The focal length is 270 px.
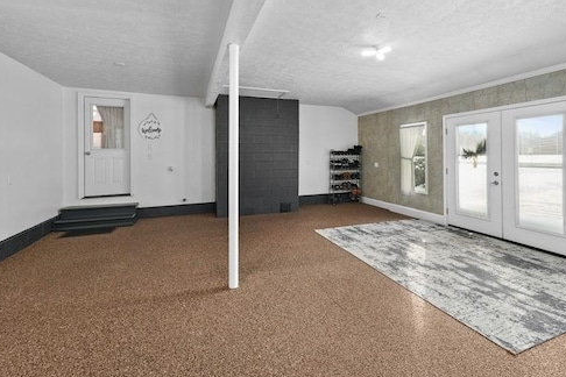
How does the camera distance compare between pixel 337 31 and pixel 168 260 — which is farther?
pixel 168 260

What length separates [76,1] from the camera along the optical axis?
239 centimetres

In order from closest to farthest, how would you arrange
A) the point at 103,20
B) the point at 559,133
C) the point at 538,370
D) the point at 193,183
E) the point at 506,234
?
the point at 538,370 < the point at 103,20 < the point at 559,133 < the point at 506,234 < the point at 193,183

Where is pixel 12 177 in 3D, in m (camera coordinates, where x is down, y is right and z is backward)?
(-0.17, -3.61, -3.89)

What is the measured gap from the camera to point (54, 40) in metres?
3.22

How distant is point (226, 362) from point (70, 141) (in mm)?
5713

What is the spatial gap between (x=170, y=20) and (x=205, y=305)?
9.01ft

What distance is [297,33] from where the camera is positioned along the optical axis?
2.90 meters

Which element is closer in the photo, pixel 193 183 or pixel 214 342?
pixel 214 342

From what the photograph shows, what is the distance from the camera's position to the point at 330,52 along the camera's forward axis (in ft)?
11.3

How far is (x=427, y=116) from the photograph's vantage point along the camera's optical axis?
5.22 metres

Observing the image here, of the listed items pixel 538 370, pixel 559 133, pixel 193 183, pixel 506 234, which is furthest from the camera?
pixel 193 183

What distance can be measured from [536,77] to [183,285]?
5.23 metres

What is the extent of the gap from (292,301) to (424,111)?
4840 millimetres

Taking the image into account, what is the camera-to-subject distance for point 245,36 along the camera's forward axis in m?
2.50

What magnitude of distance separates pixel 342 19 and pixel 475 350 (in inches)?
117

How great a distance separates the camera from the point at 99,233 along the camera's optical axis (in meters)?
4.83

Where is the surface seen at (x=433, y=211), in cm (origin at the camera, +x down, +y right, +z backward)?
(45, 310, -524)

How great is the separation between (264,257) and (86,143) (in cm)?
473

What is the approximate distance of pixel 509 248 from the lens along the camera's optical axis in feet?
12.0

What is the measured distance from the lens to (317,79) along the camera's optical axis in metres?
4.70

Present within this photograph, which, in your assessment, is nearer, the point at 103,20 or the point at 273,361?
the point at 273,361

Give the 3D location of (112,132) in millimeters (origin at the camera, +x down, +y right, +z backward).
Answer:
(-1240, -3615, -5971)
